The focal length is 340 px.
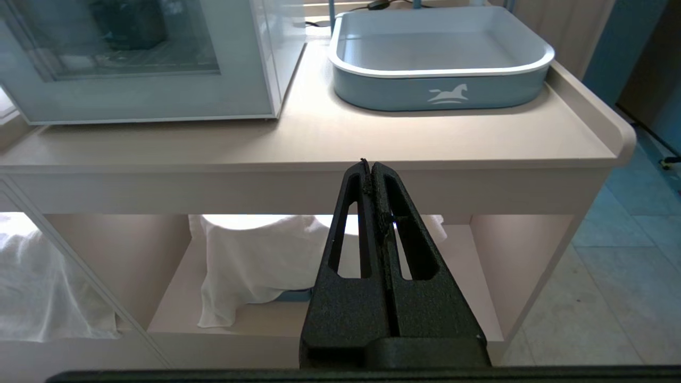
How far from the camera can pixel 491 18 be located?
733 mm

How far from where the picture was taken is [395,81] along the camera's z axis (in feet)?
1.599

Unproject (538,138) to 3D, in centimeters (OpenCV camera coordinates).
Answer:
(25.9, -7.1, 45.3)

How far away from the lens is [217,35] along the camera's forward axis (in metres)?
0.425

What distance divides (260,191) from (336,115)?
16.0cm

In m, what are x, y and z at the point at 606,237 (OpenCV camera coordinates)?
(1.118, 0.191, 1.446)

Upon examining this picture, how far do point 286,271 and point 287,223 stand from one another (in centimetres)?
12.3

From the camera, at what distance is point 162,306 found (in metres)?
0.850

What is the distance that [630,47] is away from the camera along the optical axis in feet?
5.934

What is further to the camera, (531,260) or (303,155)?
(531,260)

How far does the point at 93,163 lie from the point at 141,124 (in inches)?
3.79

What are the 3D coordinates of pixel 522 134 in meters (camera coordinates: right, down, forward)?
(0.241, -0.077, 0.461)

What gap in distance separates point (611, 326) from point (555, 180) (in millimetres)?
1107

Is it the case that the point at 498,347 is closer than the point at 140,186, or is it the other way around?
the point at 140,186

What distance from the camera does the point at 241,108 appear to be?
1.593 feet

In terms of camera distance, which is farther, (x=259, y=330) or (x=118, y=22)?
(x=259, y=330)

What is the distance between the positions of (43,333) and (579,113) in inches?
46.42

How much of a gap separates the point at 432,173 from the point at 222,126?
0.308 m

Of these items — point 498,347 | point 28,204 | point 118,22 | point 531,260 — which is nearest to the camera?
point 118,22

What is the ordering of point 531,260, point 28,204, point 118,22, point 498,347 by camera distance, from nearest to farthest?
point 118,22 → point 28,204 → point 531,260 → point 498,347

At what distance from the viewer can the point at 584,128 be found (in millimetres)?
466

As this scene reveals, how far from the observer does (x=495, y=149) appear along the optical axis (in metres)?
0.439

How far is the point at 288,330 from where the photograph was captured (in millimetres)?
794
